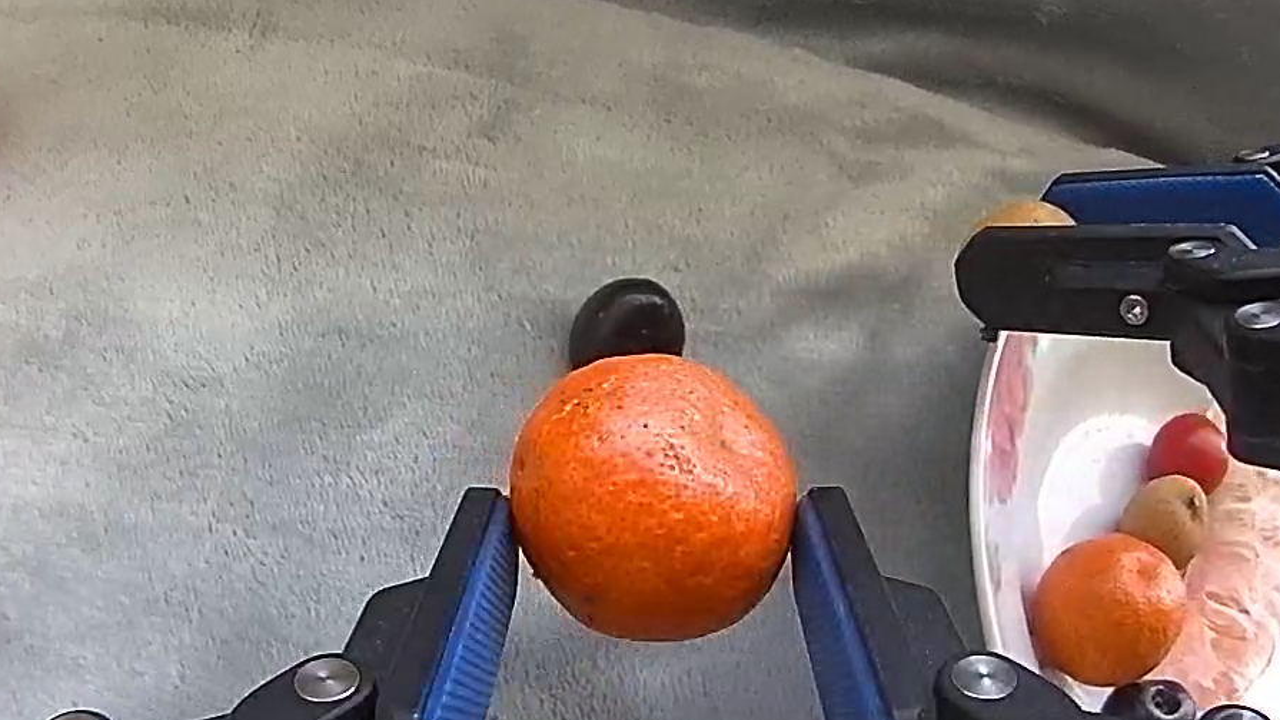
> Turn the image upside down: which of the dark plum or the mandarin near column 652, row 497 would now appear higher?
The mandarin
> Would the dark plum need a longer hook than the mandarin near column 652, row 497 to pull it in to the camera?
Yes
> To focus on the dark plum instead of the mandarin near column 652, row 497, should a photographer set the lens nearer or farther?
Farther
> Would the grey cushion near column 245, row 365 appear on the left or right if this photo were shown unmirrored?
Left
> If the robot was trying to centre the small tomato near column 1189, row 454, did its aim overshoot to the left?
Yes
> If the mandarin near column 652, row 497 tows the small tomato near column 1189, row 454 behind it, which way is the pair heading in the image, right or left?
Left
